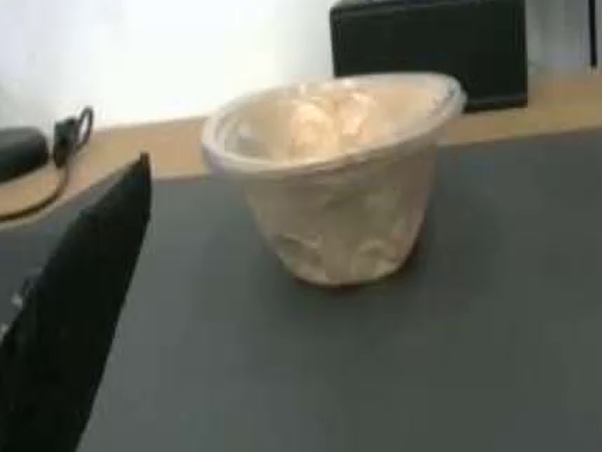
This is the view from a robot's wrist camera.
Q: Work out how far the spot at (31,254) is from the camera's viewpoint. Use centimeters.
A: 9.9 cm.
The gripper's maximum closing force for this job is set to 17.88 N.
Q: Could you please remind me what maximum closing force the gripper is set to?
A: The gripper's maximum closing force is set to 17.88 N.
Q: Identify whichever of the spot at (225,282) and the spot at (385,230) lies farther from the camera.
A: The spot at (225,282).
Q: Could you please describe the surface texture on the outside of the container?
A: Its outer surface looks uneven, with raised, wrinkle-like relief shapes.
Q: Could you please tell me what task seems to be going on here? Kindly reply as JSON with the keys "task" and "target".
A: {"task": "approaching an object on the table, possibly to grasp it", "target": "beige bowl-shaped container"}
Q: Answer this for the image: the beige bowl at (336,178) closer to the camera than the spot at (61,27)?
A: Yes.
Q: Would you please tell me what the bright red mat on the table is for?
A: The mat is dark grey, not red; it covers the work surface.
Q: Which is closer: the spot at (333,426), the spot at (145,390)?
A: The spot at (333,426).
